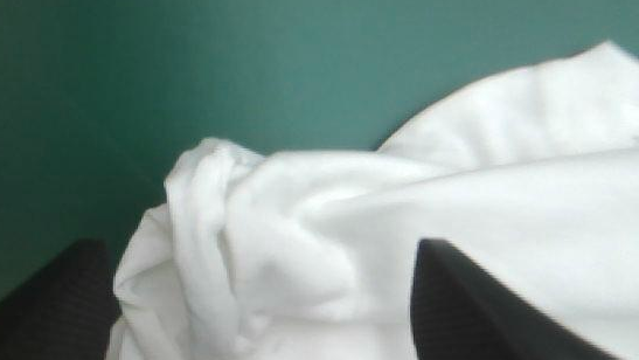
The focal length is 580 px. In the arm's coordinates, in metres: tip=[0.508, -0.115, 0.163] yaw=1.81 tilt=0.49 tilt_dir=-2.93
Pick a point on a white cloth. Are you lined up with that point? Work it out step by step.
White cloth: pixel (263, 284)
Where the gripper would land: (263, 249)
Gap right in the picture ≈ 0.000 m
Gap up in the picture ≈ -0.011 m
Picture right, in the arm's axes = (cos(yaw), sin(yaw)) = (cos(1.81), sin(1.81)) = (-0.237, 0.972)
Picture up, in the arm's axes = (-sin(yaw), cos(yaw)) = (-0.972, -0.237)
Move = gap right × picture right + gap up × picture up = 0.000 × (-0.237, 0.972) + (-0.011) × (-0.972, -0.237) = (0.011, 0.003) m
New position = tip + move = (0.508, -0.115) + (0.011, 0.003) = (0.519, -0.112) m
Distance to move = √(0.011² + 0.003²) = 0.011 m
Lined up (within 0.02 m)? 0.011 < 0.02, so yes
